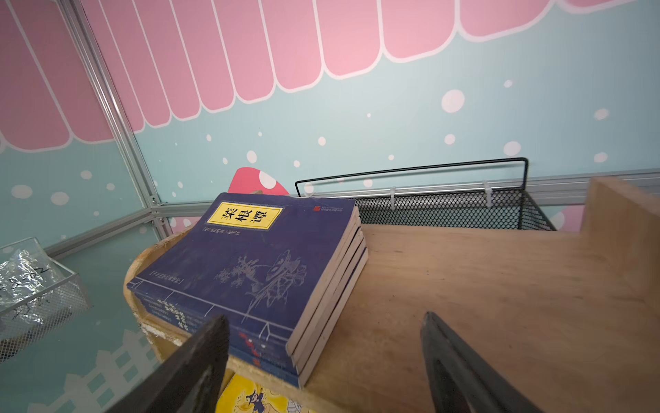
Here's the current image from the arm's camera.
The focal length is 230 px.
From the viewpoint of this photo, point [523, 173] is 30.9 cm away.
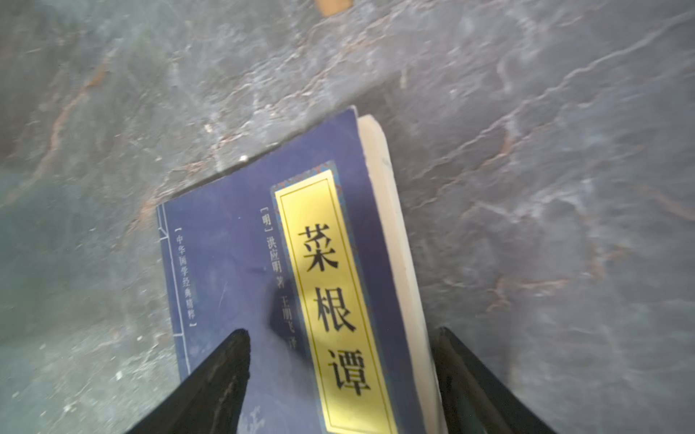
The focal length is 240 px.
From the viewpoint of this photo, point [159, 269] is 14.7 cm away.
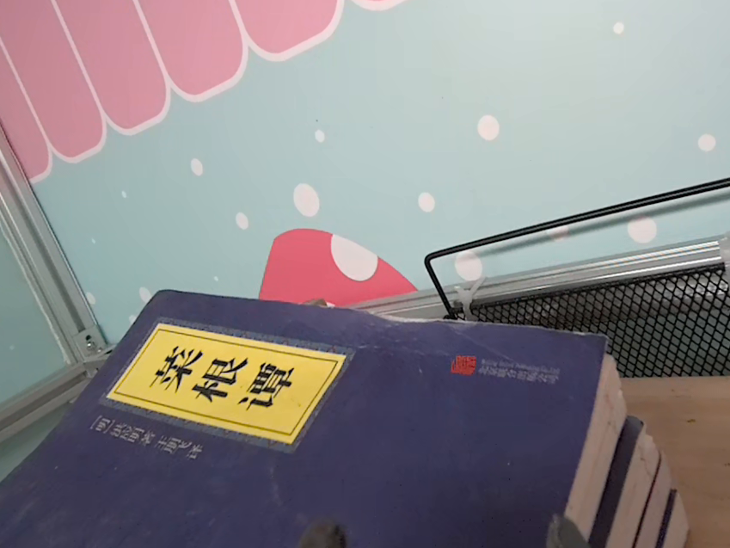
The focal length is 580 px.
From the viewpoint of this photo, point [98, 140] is 62.5 cm away.
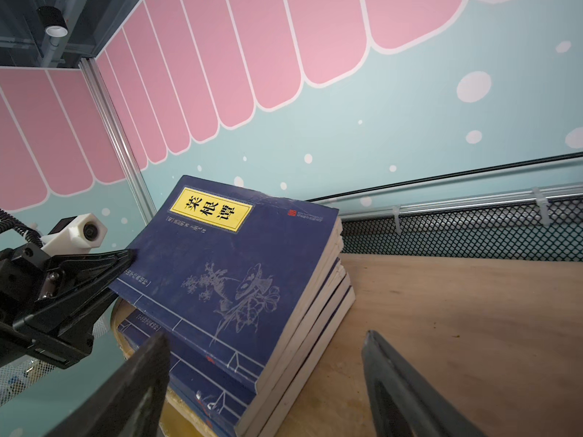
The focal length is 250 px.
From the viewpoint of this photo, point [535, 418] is 11.9 cm away.
